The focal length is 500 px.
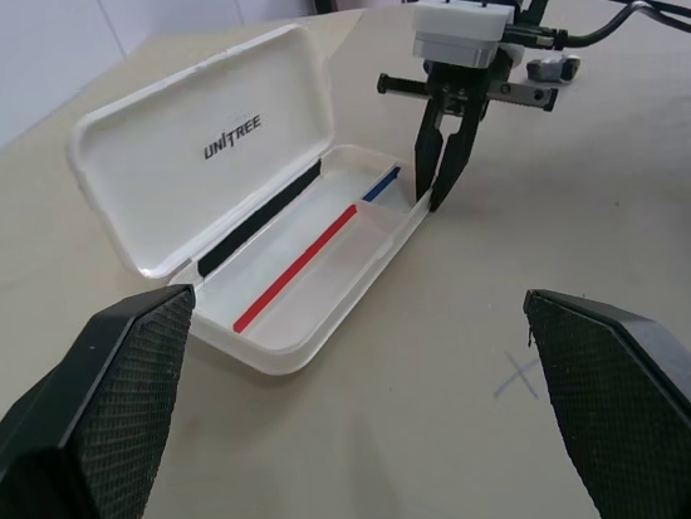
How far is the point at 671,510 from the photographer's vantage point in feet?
0.207

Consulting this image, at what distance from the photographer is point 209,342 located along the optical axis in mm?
268

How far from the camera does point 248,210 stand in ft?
1.101

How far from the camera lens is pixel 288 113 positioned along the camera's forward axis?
348 millimetres

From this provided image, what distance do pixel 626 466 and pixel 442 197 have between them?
268 mm

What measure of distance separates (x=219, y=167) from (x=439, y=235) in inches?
5.65

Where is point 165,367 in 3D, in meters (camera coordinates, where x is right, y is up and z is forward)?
(-0.031, -0.018, 0.082)

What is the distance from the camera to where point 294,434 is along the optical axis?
226 mm

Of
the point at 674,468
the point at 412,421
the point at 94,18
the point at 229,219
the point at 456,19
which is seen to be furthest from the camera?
the point at 94,18

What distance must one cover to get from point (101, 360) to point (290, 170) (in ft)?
1.025

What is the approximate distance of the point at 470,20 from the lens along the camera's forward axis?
0.265 meters

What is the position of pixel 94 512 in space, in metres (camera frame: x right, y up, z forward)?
(-0.032, -0.032, 0.060)

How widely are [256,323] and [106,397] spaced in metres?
0.222

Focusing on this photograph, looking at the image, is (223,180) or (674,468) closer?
(674,468)

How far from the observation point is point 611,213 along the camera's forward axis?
292 mm

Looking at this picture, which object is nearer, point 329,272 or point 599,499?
point 599,499

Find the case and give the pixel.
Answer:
[290,334]

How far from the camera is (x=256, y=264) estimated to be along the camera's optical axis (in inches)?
12.84
